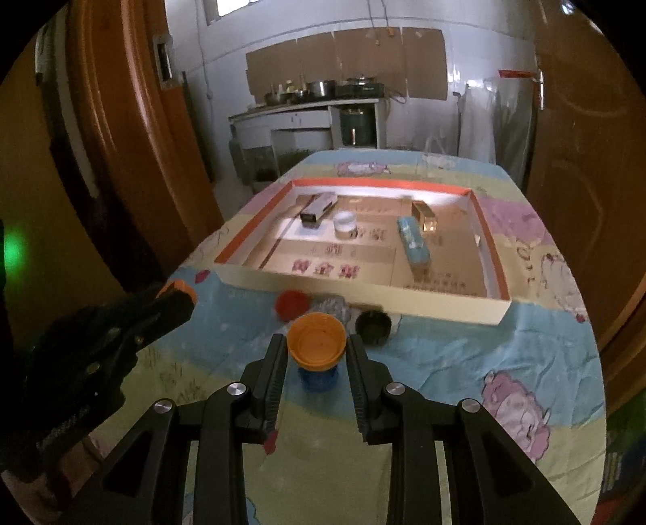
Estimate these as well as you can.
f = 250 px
Can you measure the black cap at 373,324 to the blue cap at 318,379, in centimeters? Number only.
6.6

For this image, determine the depth of the silver box at 318,208. In centimeters, please. Number only.
34.9

How far back from the lens is the black cap at 373,324, in centimeters? Number only.
20.2

depth of the upturned orange cap at 317,339
In centimeters, please. Number only.
12.4

What's the depth of the white cap at 344,224 in this frame, in centimeters? Number only.
30.9

What depth would a depth sensor at the camera report for the tray at 363,293, in centimeters? Number only.
21.1

Give me the depth of the light blue box at 413,240. In centimeters, please. Number only.
26.6

The blue cap at 318,379 is how far from the camera, in centimeters? Number only.
16.9

